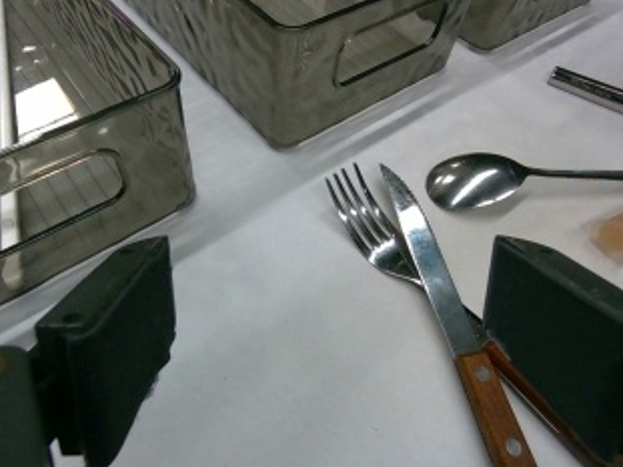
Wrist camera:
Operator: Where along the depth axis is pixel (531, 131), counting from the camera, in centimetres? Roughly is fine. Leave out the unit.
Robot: 28
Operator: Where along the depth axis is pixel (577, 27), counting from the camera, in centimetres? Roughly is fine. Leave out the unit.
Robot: 35
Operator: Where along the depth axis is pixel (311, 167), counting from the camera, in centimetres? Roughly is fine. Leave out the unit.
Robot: 25
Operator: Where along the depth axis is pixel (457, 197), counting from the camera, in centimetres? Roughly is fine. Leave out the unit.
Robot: 24
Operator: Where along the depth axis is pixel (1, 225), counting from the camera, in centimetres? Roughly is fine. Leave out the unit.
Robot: 20
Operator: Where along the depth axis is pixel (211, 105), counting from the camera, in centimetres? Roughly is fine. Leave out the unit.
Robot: 27
